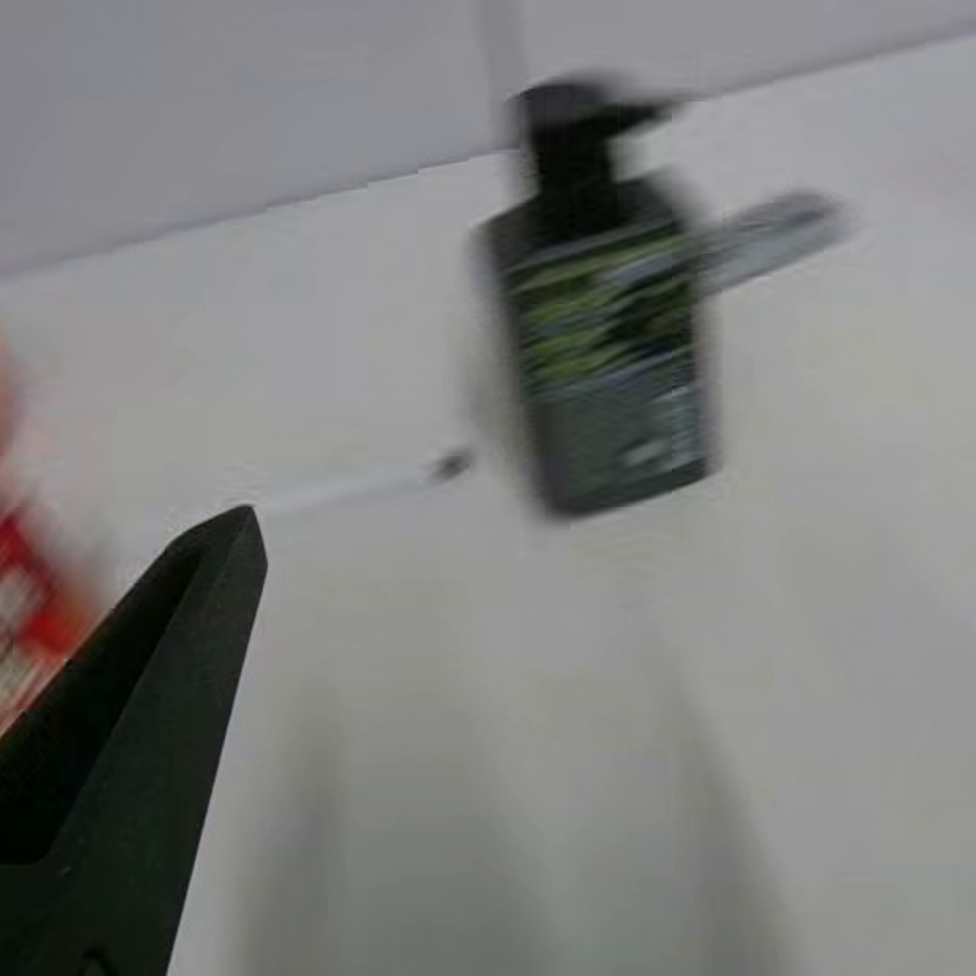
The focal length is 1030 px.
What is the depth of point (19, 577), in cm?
28.3
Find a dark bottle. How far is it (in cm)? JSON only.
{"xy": [588, 247], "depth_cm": 28.5}
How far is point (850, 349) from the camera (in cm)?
40.6
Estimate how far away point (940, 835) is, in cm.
25.7
